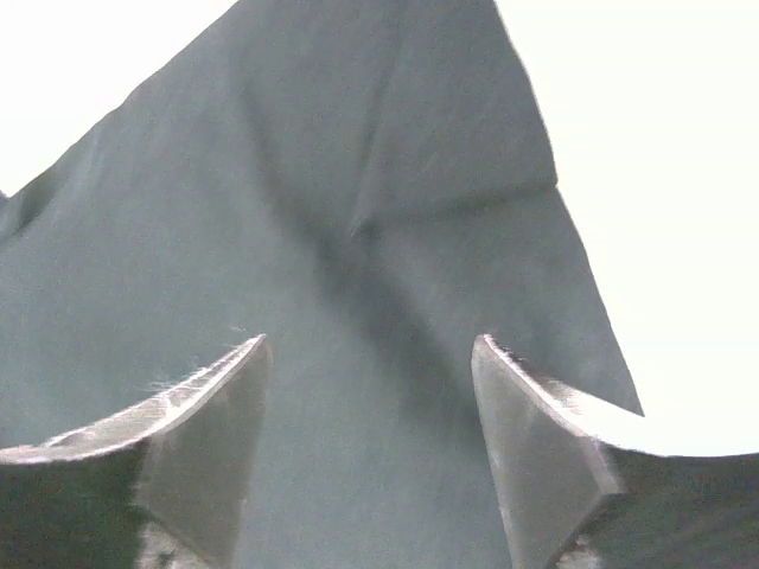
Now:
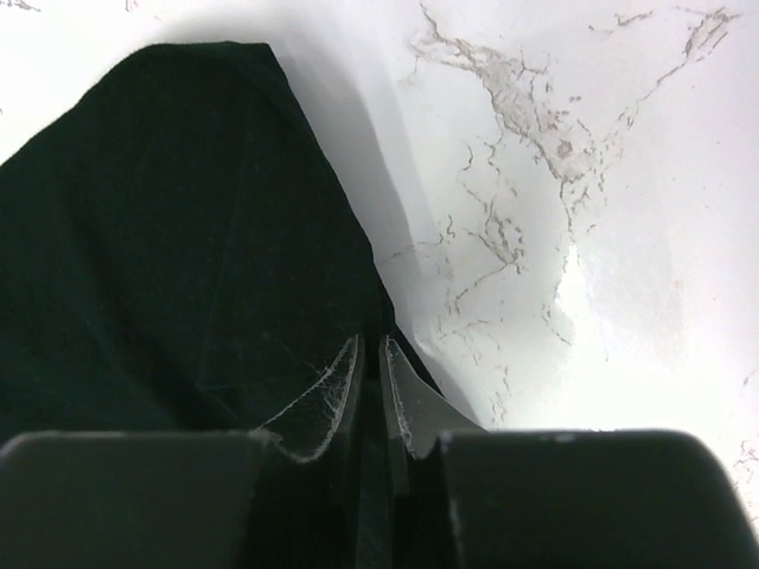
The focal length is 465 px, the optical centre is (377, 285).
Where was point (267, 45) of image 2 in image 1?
out of view
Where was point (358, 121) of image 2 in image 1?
out of view
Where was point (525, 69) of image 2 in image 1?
out of view
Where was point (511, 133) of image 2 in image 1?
out of view
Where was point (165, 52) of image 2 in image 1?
out of view
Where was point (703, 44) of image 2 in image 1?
out of view
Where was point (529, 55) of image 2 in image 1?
out of view
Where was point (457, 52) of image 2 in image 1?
out of view
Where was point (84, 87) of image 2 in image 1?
out of view
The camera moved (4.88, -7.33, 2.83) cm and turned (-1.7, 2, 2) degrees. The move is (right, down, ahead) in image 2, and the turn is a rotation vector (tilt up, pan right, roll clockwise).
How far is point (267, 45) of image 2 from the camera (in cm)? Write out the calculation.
Same point in image 1: out of view, so can't triangulate
Depth ≈ 14.8 cm
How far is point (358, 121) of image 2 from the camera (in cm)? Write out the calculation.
Same point in image 1: out of view, so can't triangulate
Depth ≈ 15.1 cm
